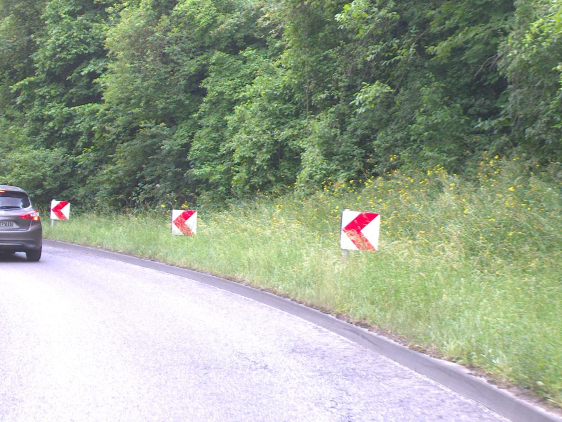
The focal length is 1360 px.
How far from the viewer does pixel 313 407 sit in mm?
9802

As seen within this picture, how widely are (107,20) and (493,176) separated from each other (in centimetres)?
2181

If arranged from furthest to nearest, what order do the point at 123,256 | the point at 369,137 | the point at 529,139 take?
the point at 123,256
the point at 369,137
the point at 529,139

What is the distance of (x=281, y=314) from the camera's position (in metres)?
17.2

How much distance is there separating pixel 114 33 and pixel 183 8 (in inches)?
175

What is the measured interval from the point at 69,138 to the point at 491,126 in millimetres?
22513

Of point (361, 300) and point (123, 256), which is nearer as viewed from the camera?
point (361, 300)

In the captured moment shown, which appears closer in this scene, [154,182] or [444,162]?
[444,162]

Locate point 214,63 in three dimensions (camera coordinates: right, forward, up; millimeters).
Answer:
(-1581, 32440, 3485)

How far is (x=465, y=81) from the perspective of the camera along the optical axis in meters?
23.5

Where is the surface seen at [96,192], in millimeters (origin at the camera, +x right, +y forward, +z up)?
(-5441, 40242, 557)

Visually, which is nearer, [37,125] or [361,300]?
[361,300]

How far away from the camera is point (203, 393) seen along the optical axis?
10528 mm

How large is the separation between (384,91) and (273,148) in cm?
696

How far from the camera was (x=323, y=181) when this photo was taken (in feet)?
87.2

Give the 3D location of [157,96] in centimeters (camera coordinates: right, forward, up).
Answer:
(-309, 3419, 284)

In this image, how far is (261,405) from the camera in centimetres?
994

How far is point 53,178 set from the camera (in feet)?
135

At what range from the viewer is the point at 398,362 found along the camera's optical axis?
1252cm

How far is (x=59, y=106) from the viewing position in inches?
1642

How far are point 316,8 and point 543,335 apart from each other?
1849 cm

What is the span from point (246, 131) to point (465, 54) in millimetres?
8179

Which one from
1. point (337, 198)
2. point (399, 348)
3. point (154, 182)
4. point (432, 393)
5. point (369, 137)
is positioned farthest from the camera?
point (154, 182)
